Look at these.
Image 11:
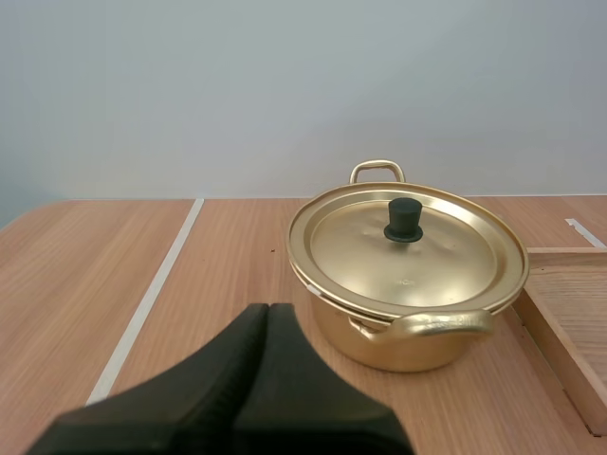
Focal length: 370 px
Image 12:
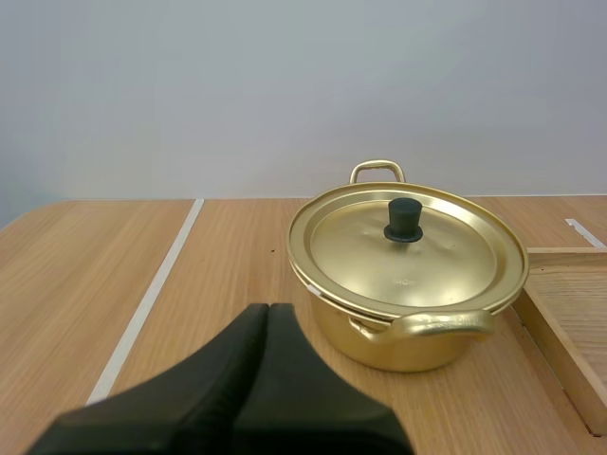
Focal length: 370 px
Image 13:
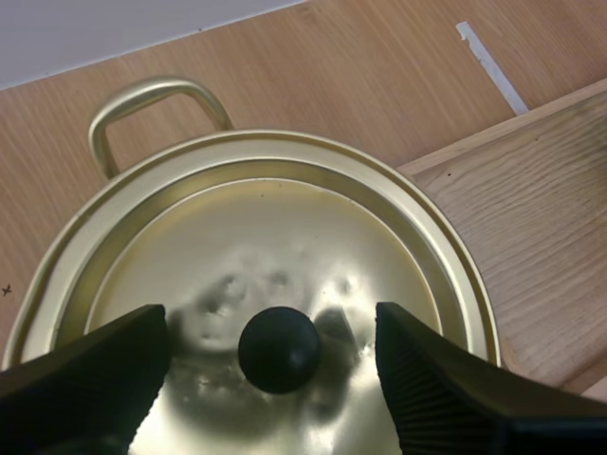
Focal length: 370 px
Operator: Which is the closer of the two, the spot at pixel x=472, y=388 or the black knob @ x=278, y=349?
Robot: the spot at pixel x=472, y=388
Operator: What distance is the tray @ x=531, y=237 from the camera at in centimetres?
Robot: 23.0 centimeters
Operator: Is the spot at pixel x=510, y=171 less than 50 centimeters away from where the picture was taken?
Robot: yes
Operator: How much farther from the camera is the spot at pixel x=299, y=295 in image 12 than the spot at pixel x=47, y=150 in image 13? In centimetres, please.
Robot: 11.7 centimeters
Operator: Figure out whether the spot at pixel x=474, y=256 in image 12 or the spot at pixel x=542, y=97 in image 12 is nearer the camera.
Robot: the spot at pixel x=474, y=256 in image 12
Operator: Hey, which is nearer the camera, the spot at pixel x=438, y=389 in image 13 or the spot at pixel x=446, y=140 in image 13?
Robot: the spot at pixel x=438, y=389 in image 13
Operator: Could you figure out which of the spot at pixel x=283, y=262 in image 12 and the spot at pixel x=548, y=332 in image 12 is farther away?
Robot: the spot at pixel x=283, y=262 in image 12
